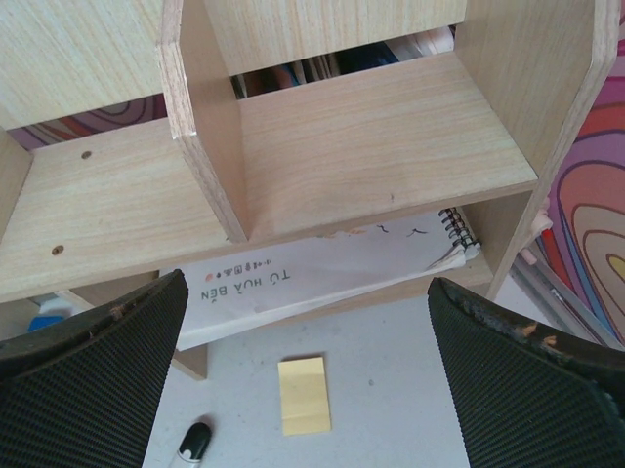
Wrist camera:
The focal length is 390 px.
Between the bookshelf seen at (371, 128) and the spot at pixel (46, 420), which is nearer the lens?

The spot at pixel (46, 420).

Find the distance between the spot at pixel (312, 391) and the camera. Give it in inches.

16.6 inches.

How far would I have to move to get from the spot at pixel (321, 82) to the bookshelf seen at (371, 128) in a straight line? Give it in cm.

7.3 centimeters.

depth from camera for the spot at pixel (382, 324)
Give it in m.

0.456 meters.

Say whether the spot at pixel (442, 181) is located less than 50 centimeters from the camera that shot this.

Yes.

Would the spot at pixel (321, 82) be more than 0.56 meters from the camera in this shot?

No.

